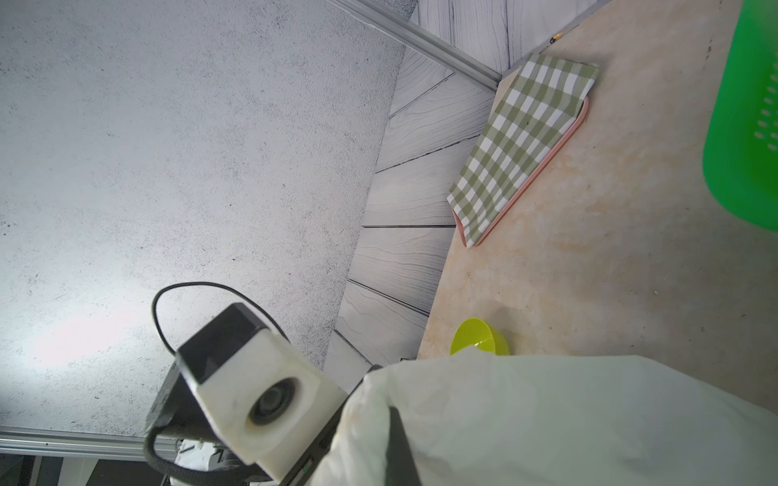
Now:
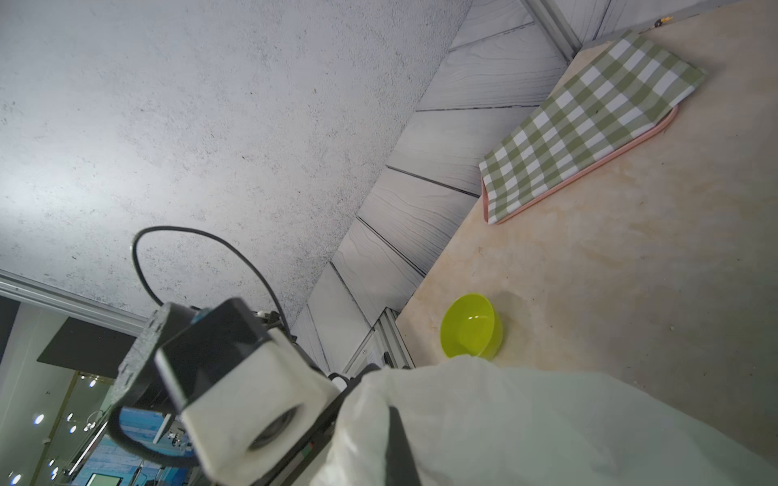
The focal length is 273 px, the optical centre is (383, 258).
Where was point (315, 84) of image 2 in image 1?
[283, 180]
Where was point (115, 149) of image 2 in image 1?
[123, 287]
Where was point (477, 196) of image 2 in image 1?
[453, 226]
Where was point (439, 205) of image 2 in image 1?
[421, 246]
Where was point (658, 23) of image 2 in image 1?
[552, 41]
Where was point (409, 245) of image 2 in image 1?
[405, 290]
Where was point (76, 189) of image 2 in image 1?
[93, 333]
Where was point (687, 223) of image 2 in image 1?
[631, 191]
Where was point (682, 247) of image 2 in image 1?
[636, 213]
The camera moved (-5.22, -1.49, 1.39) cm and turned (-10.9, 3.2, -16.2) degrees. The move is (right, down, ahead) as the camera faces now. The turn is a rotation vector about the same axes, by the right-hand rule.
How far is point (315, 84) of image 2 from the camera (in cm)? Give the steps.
Same point in image 1: (283, 180)
Lens distortion: small, but non-square pixels can throw off triangulation
Depth: about 54.6 cm
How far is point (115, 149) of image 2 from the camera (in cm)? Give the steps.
Same point in image 1: (123, 287)
Lens distortion: small
Without the rotation = (123, 287) rotated by (10.9, -3.2, 16.2) degrees = (95, 153)
Shift in x = 95 - 115 = -20 px
Pixels from centre = 95 - 383 = -288 px
Depth = (focal length * move right - pixels from centre * move ahead) / shift = (273 * (-5.22) - (-288) * 1.39) / (-20) = (-1425.06 - (-400.32)) / (-20) = -1024.74 / (-20) = 51.2 cm
